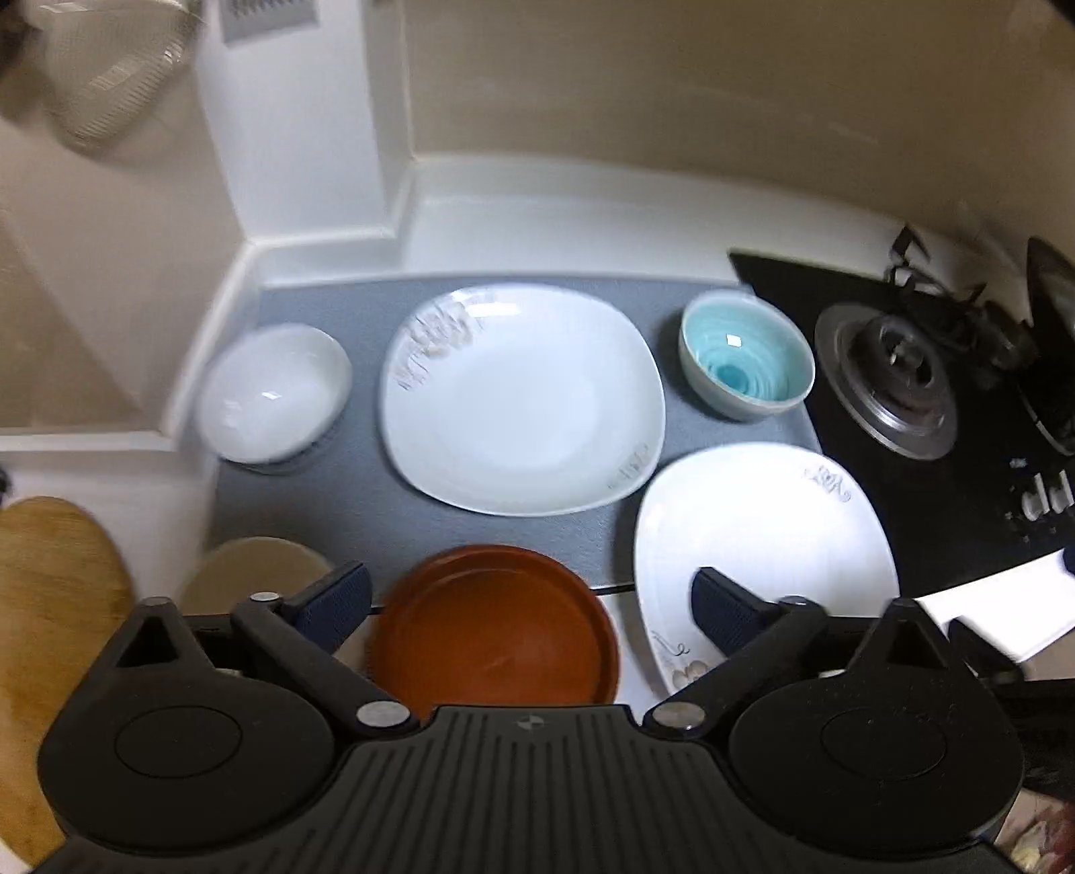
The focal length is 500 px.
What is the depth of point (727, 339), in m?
0.413
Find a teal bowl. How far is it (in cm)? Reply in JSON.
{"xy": [746, 353], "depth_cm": 41.5}
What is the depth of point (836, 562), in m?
0.326
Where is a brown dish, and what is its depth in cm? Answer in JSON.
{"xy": [494, 626], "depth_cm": 29.3}
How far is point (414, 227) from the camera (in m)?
0.489
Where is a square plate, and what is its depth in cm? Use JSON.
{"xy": [525, 404], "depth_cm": 37.5}
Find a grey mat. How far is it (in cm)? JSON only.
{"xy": [350, 511], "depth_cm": 32.8}
